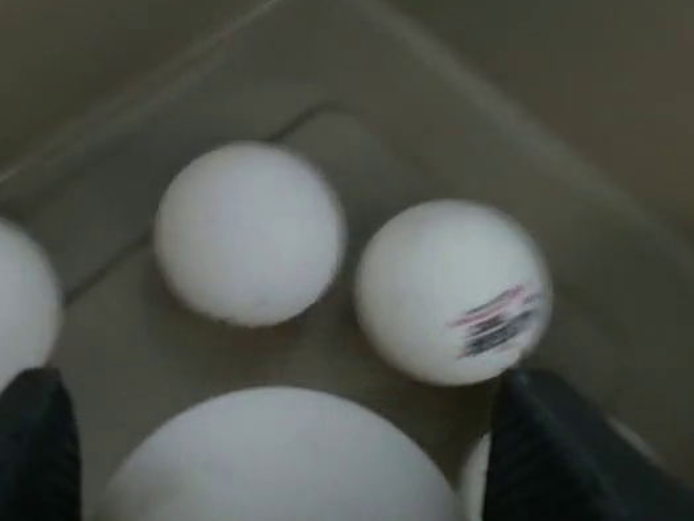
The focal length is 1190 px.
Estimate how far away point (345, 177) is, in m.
0.308
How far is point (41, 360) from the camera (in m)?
0.243
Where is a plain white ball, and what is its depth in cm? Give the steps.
Position in the image: (250, 229)
Edge pixels: (155, 234), (345, 234)
Apparent span = 345 - 155 = 190 px
Real span ~ 4.3 cm
Depth = focal length * real span / apparent span = 1190 * 4.3 / 190 = 26.9 cm
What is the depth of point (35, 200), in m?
0.288
